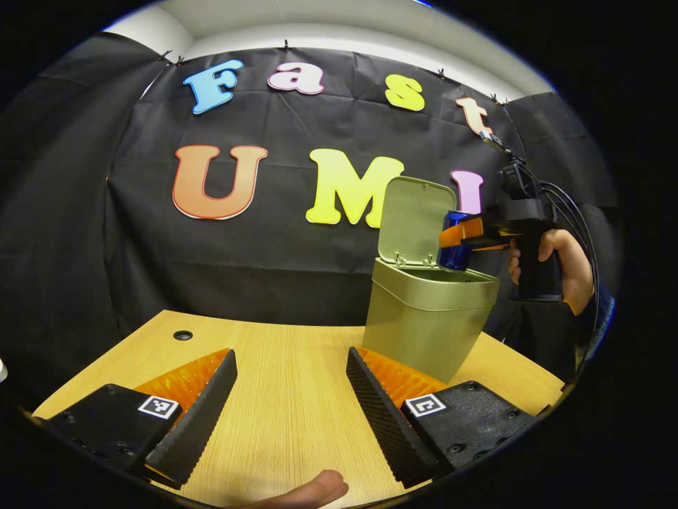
Say whether the lid at column 414, row 223 is located less than 20 cm from the camera that shot this. Answer yes or no.
=> no
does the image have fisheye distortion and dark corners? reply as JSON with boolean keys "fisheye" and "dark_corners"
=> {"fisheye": true, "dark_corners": true}
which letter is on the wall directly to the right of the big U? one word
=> M
Find the depth of pixel column 419, row 247.
=> Pixel column 419, row 247 sits about 45.0 cm away.
Checking: how far is the desk at column 283, row 367 from my camera right now?
=> Around 39.3 cm.
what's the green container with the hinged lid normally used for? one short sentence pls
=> It's normally used for holding trash.
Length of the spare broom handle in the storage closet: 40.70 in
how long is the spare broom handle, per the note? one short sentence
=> The spare broom handle is 40.70 in long.
